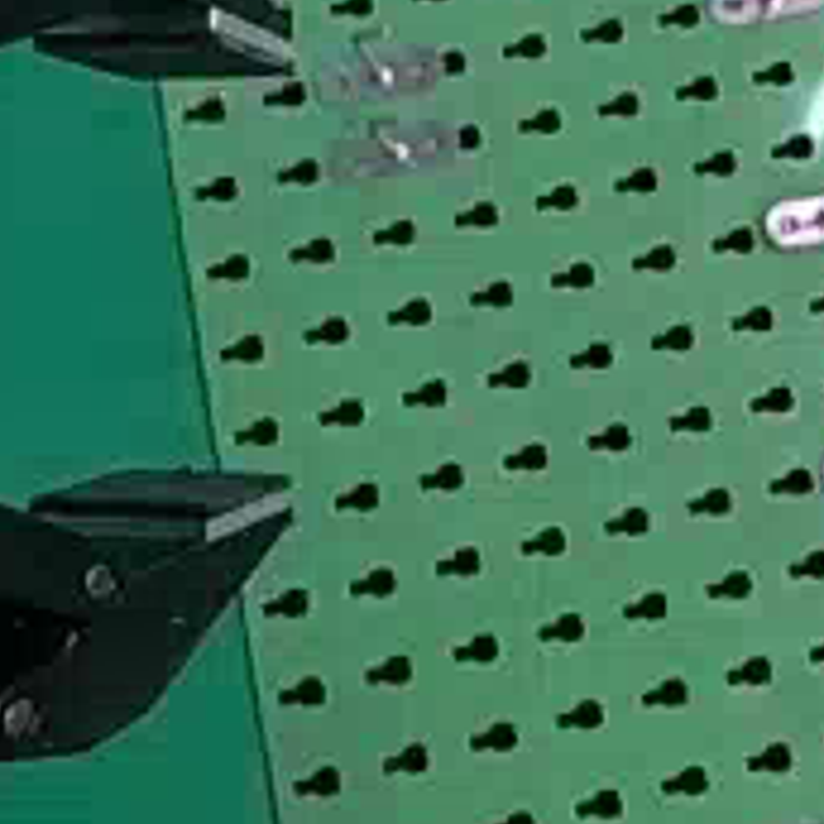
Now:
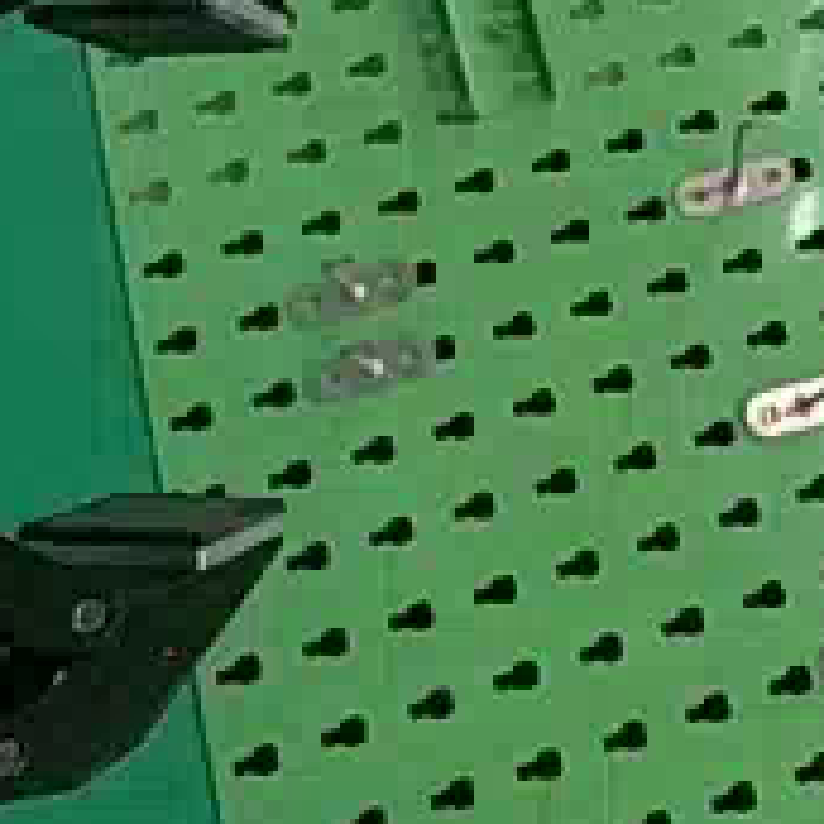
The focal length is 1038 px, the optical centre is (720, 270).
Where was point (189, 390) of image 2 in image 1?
[214, 163]
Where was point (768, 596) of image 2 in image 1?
[776, 402]
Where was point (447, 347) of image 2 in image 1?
[472, 137]
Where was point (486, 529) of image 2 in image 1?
[503, 316]
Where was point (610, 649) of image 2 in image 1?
[618, 442]
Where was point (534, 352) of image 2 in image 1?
[558, 147]
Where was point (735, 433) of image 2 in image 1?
[754, 241]
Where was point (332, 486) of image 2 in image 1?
[353, 263]
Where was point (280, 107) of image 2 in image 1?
out of view
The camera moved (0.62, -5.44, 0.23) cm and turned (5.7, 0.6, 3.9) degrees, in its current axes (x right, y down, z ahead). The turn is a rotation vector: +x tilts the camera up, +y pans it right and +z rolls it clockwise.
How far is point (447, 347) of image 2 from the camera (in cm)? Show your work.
Same point in image 1: (472, 137)
Lens distortion: small
Corrected for the turn = (472, 137) rotated by (-5.7, -0.6, -3.9) degrees = (457, 258)
Parallax in y = 258 - 347 = -89 px
Pixels from centre = 258 - 270 = -12 px
Depth = (focal length * move down - pixels from centre * move ahead) / parallax = (1038 * (-5.44) - (-12) * 0.23) / (-89) = (-5646.72 - (-2.76)) / (-89) = -5643.96 / (-89) = 63.4 cm
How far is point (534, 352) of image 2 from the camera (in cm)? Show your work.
Same point in image 1: (558, 147)
Lens distortion: small
Corrected for the turn = (558, 147) rotated by (-5.7, -0.6, -3.9) degrees = (543, 262)
Parallax in y = 262 - 352 = -90 px
Pixels from centre = 262 - 270 = -8 px
Depth = (focal length * move down - pixels from centre * move ahead) / parallax = (1038 * (-5.44) - (-8) * 0.23) / (-90) = (-5646.72 - (-1.84)) / (-90) = -5644.88 / (-90) = 62.7 cm
